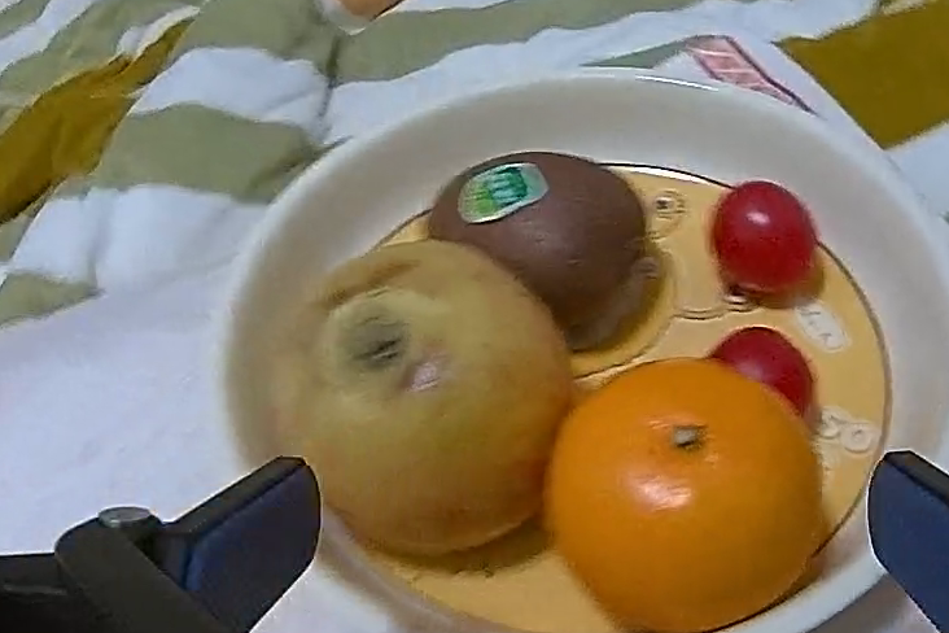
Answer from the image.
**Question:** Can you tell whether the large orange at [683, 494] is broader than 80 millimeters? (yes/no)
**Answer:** no

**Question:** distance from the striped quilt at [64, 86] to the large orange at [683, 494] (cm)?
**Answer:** 68.3 centimeters

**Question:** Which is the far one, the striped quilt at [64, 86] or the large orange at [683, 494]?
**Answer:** the striped quilt

